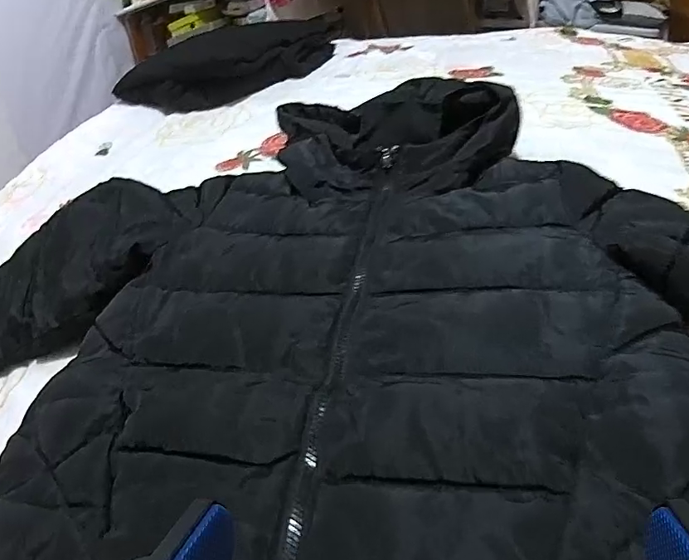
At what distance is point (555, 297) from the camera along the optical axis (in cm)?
33.1

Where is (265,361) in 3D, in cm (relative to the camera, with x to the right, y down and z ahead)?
(-5.4, 5.3, 33.8)

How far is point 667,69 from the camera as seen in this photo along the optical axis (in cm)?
87.4

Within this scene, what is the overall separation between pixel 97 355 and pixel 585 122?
67.1 centimetres

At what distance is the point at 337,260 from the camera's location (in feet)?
1.33

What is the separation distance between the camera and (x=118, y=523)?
10.12 inches

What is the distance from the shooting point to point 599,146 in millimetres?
590

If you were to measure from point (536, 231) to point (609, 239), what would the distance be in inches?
2.41

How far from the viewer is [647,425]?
236 mm

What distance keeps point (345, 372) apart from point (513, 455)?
11.8cm

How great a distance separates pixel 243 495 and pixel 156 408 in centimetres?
10.0

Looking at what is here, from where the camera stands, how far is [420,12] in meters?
1.73

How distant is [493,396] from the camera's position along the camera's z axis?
0.28 meters

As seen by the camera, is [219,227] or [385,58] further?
[385,58]

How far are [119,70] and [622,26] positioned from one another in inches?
73.51

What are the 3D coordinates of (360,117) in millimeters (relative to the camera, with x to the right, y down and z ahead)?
(13, -193, 587)

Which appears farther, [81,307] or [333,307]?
[81,307]

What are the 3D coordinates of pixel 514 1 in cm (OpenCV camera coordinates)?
(54.0, -101.1, 154.3)

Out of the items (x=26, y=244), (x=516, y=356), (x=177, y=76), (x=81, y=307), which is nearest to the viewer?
(x=516, y=356)

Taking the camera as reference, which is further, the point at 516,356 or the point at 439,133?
the point at 439,133

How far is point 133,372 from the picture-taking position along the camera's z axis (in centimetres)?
35.5

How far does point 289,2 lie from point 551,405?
62.36 inches

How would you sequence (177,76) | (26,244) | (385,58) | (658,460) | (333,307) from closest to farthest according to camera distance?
1. (658,460)
2. (333,307)
3. (26,244)
4. (177,76)
5. (385,58)
